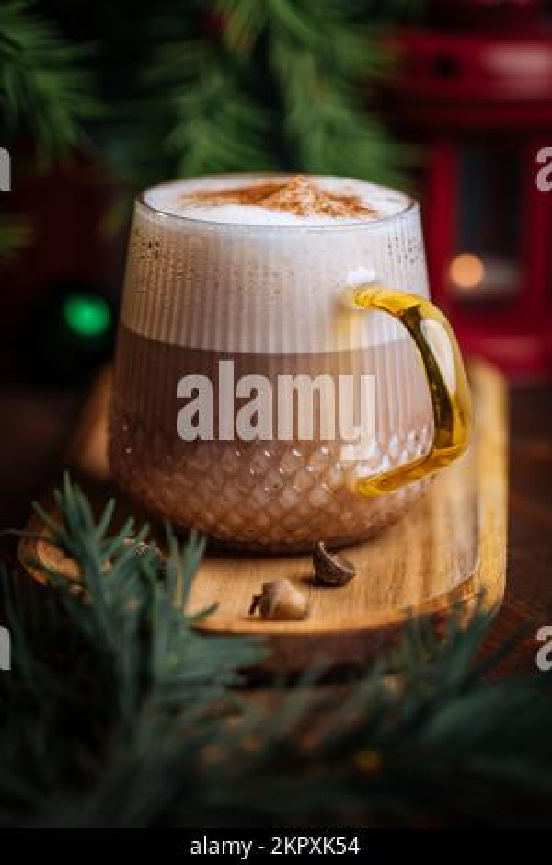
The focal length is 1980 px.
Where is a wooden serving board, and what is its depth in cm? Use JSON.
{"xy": [385, 565], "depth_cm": 52.6}
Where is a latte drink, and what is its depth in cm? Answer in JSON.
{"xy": [258, 352], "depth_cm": 50.9}
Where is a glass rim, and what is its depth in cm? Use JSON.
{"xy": [271, 227], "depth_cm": 50.3}
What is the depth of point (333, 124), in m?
0.645
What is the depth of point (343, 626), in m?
0.483
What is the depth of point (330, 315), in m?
0.509
